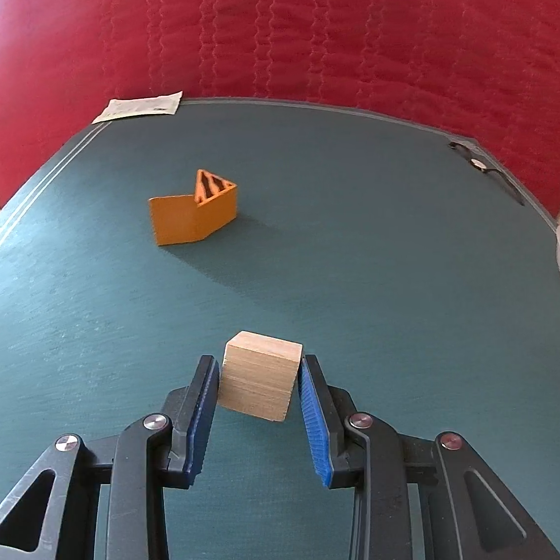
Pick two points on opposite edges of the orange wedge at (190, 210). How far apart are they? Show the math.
True size ~ 6.8 cm
Opposite edges: (154, 233), (235, 183)
Size in pixels = sqrt((235 - 154)**2 + (233 - 183)**2) = 95 px
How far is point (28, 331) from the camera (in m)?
0.15
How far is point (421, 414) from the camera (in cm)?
13.8
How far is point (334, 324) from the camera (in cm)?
17.5
